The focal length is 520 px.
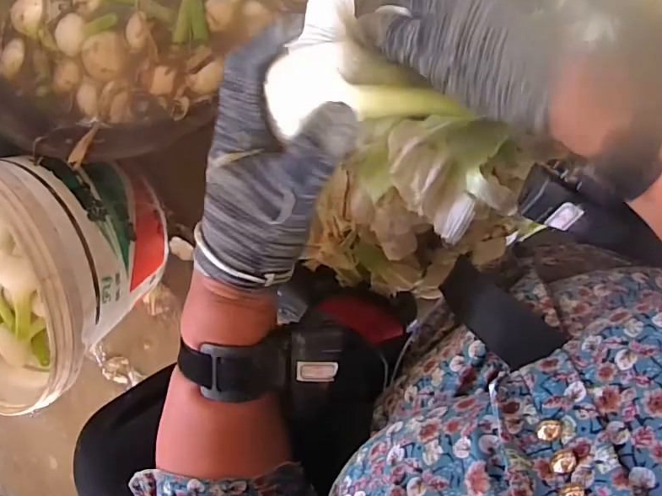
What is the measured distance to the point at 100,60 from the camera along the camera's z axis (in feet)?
1.631

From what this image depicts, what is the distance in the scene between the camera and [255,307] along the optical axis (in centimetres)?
28.6

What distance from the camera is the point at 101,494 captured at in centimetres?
34.3

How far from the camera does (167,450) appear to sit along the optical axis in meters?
0.311

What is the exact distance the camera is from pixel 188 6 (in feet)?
1.553

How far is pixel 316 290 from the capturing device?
0.674 meters

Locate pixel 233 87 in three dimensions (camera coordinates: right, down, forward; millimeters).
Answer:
(-53, -84, 264)

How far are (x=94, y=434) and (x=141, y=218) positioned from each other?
326 mm

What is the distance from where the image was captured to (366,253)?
2.037ft

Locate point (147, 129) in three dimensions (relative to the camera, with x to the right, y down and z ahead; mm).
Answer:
(-194, -119, 513)

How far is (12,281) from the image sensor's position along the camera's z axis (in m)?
0.530

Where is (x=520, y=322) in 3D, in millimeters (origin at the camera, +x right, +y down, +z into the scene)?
(106, 45, 278)

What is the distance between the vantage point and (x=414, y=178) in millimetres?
455
